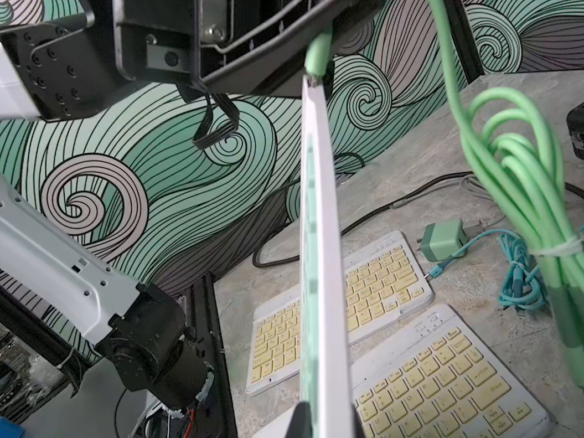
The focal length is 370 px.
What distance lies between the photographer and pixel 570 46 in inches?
24.05

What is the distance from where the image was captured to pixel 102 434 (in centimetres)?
55.5

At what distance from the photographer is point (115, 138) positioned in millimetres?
652

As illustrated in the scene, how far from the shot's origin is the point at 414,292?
1.357 feet

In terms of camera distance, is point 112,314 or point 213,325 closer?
point 112,314

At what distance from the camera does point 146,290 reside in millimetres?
450

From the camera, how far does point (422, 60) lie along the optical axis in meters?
0.795

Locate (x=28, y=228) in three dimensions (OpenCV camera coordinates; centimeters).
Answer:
(-26.0, 0.8, 39.3)

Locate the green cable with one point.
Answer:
(521, 183)

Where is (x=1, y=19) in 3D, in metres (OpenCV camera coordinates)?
(-0.397, -0.256, 0.540)

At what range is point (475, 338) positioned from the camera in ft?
1.084

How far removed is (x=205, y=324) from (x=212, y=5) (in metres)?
0.545

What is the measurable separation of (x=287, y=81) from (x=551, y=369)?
0.291m

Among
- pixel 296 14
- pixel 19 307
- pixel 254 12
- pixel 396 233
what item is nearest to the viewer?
pixel 296 14

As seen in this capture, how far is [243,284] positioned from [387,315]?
0.307 metres

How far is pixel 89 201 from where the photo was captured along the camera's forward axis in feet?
2.194

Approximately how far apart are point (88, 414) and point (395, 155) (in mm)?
666

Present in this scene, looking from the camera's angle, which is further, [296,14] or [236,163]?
[236,163]
